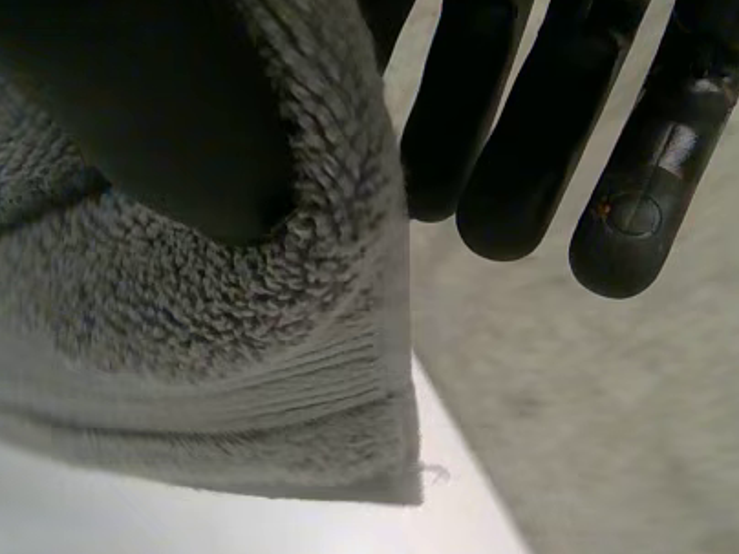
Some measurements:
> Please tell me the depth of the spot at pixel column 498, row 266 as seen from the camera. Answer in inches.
27.2in
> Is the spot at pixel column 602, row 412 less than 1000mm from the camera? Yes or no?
Yes
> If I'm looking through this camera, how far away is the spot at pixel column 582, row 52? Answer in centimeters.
12.3cm
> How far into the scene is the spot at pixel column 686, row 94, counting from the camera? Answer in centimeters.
11.2cm
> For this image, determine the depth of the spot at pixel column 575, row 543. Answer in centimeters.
65.1cm
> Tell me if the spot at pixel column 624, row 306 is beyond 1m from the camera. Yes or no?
No
